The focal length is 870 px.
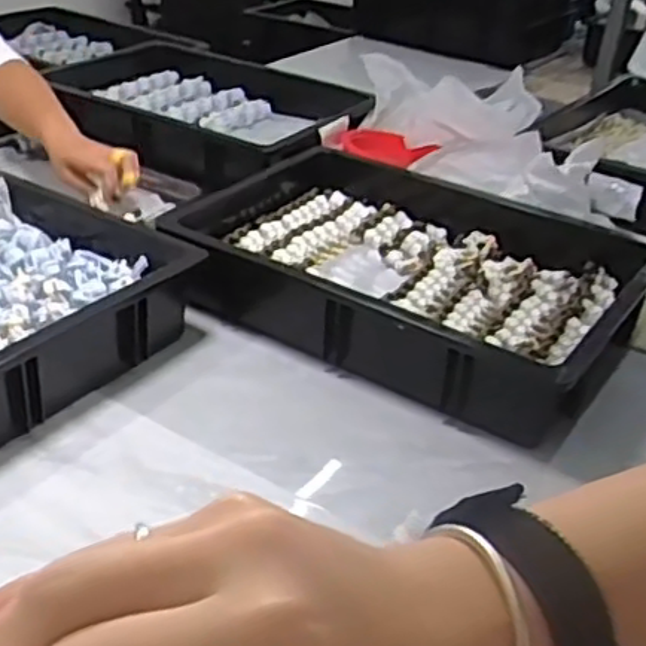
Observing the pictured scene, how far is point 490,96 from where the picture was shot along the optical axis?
1.265 meters

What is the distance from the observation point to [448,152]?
3.242 feet

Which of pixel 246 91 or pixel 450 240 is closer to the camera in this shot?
pixel 450 240

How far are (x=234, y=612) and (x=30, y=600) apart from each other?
43mm

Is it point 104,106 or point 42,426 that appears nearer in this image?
point 42,426

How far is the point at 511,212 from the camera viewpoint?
93.3 centimetres

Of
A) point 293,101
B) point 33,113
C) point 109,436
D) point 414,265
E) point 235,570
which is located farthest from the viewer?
point 293,101

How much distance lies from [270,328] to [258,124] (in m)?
0.475

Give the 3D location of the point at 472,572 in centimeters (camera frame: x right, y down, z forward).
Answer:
(3.9, 6.5, 22.6)

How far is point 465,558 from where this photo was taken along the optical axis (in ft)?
0.754

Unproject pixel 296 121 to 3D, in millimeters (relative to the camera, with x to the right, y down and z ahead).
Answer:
(-36, -278, 1196)

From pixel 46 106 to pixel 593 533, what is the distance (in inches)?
35.68

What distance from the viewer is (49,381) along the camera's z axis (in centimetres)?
69.1

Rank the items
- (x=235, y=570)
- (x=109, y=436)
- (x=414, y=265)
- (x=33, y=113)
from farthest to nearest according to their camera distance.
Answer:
(x=33, y=113) > (x=414, y=265) > (x=109, y=436) > (x=235, y=570)

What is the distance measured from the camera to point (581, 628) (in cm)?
23.5

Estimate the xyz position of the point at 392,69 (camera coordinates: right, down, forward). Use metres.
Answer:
(0.099, -0.365, 1.254)

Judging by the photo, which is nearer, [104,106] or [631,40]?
[104,106]

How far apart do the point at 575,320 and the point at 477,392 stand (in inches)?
6.13

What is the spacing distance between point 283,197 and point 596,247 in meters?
0.358

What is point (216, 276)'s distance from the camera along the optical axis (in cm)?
85.0

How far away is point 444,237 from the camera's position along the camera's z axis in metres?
0.962

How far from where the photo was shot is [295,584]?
0.176 metres

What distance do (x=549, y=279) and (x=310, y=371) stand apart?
287 millimetres
